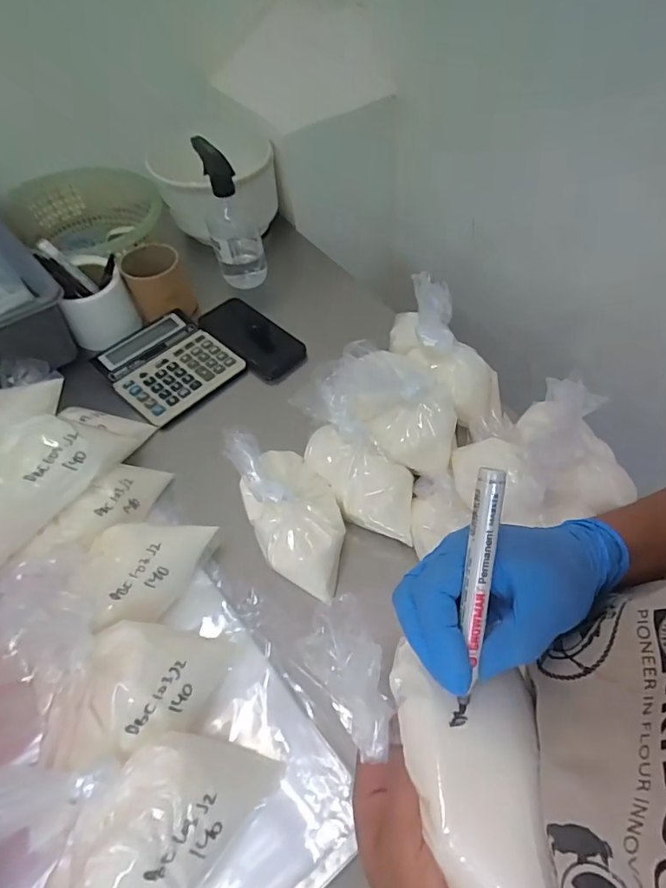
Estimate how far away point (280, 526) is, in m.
0.523
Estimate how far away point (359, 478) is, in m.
0.544
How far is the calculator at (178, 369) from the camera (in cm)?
71.4
